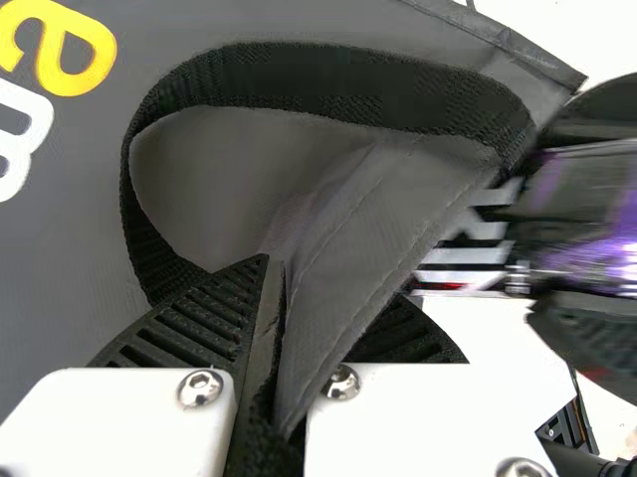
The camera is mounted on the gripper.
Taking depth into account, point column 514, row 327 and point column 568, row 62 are 46.6 cm apart.
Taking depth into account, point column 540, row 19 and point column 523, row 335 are 49.2 cm apart.
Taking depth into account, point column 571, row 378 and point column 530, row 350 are 10.4 cm apart.
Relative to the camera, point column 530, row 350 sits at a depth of 49.5 cm.
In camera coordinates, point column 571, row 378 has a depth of 53.6 cm.
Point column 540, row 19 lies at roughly 60.7 cm from the camera.
